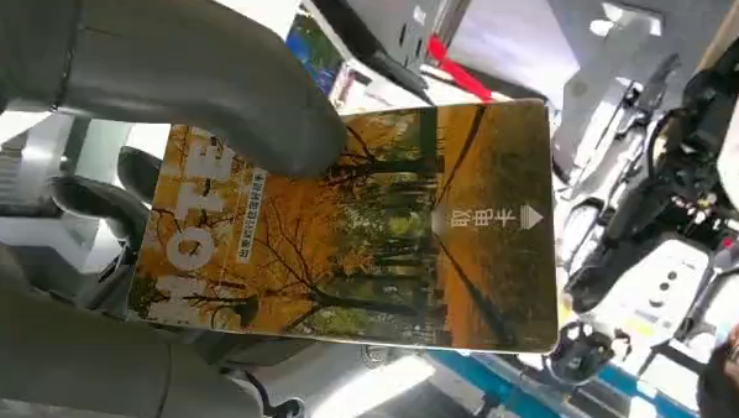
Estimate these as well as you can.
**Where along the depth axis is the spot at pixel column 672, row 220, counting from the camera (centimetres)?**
181

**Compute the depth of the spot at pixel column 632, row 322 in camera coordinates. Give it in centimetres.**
180

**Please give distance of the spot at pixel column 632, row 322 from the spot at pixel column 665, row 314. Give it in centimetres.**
10

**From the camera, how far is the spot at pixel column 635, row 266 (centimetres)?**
177

